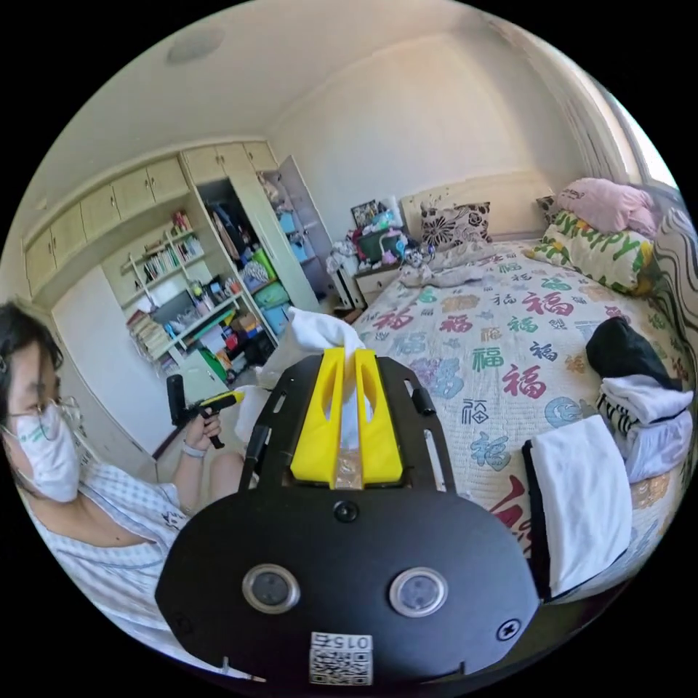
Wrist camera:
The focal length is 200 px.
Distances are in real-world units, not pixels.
Question: how far between pixel [230, 354] and pixel [359, 185]
Answer: 7.4 feet

Question: how far between pixel [464, 403] and pixel [283, 297]
Answer: 7.2 feet

Question: how far between pixel [222, 356] and pixel [384, 538]
Answer: 7.6 feet

Question: Does the camera see pixel [384, 538] at a greater distance than pixel [283, 297]? (yes/no)
Answer: no

Question: Can you see whether pixel [464, 403] or pixel [222, 356] is farther from the camera?
Answer: pixel [222, 356]

Question: I'm checking: pixel [230, 354] further than 3 feet from the camera? (yes/no)
Answer: yes

Question: pixel [359, 185] further than 3 feet from cam
(yes/no)
Answer: yes

